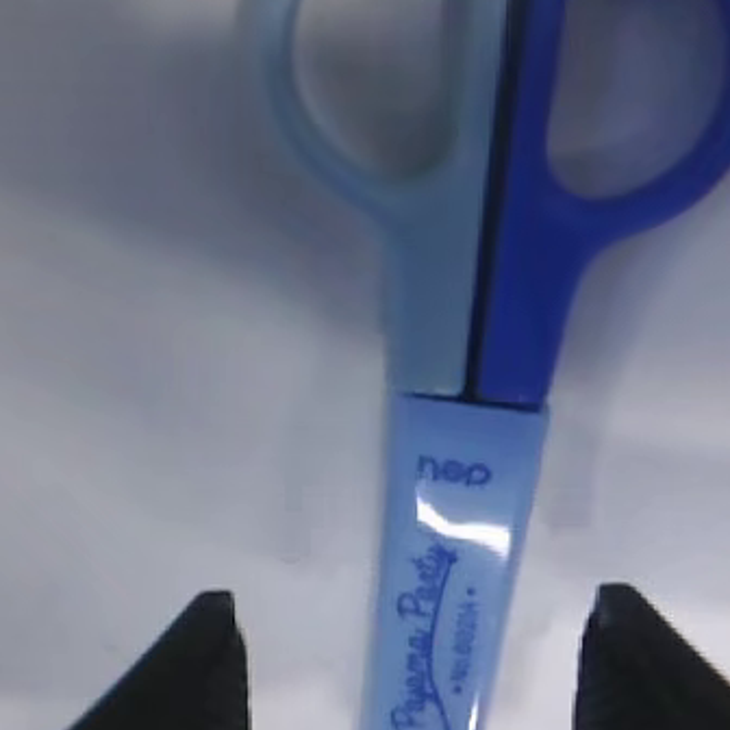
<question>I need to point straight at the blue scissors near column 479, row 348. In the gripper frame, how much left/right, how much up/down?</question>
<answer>right: 0.4 in and up: 1.1 in</answer>
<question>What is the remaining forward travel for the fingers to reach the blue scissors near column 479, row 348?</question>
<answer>about 0.6 in</answer>
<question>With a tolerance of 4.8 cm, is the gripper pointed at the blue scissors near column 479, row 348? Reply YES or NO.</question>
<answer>YES</answer>
